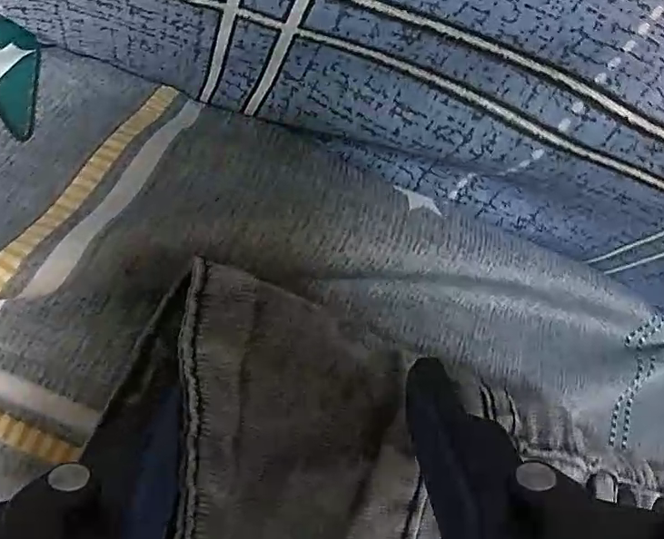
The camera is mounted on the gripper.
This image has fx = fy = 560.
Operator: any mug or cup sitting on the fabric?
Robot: No, there's no mug or cup in view.
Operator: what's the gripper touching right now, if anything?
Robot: It looks to be touching the dark grey denim-like garment with its black fingers.
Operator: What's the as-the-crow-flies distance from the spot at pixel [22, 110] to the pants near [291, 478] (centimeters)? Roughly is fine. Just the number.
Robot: 15
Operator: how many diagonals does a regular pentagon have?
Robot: A regular pentagon has five diagonals.
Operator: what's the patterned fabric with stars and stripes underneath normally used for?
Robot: It looks like bedding, which is normally used for covering a bed.
